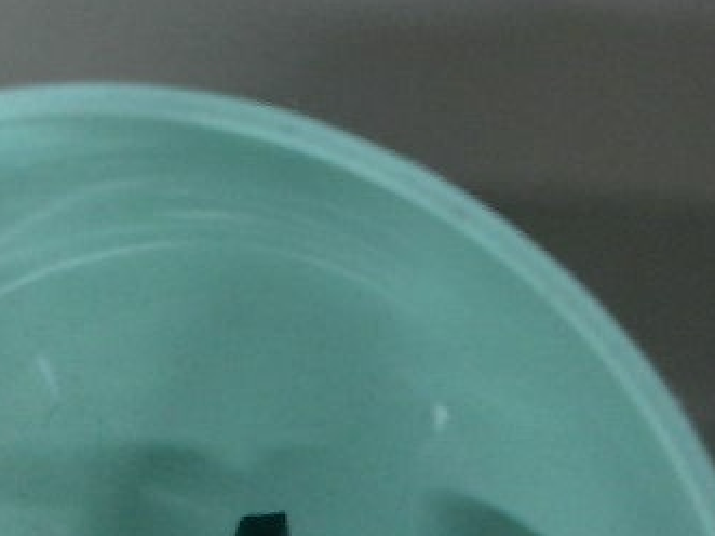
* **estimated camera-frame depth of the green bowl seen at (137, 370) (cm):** 17.6
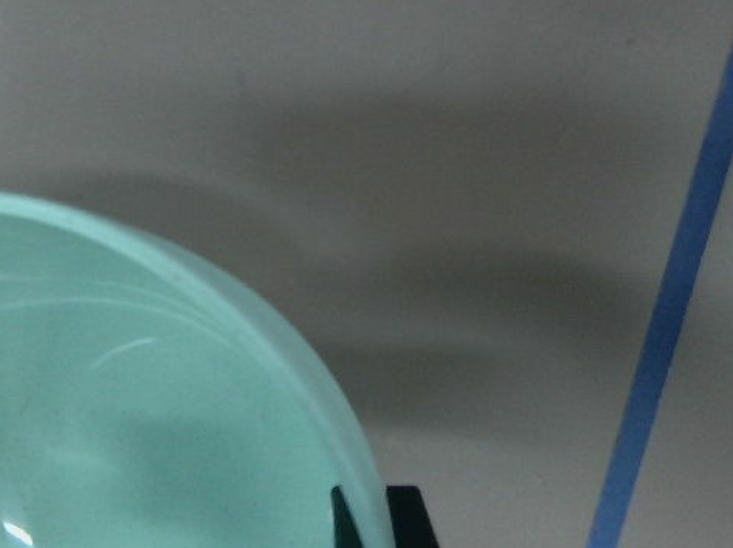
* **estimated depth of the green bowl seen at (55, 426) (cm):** 17.3
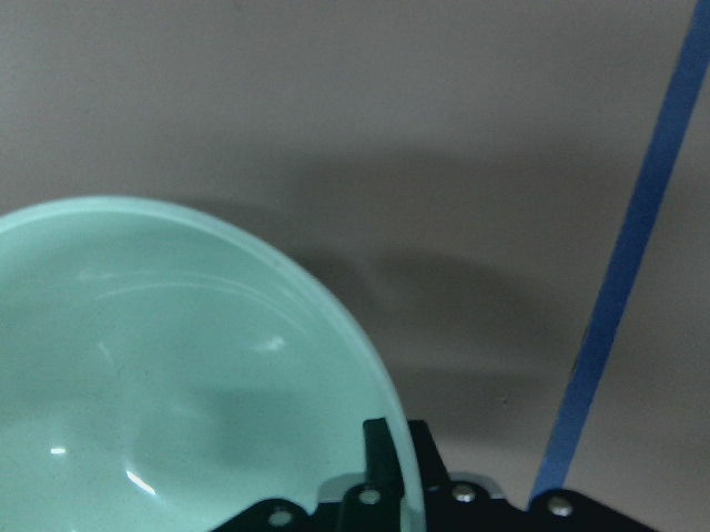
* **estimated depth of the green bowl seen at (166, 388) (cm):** 17.1
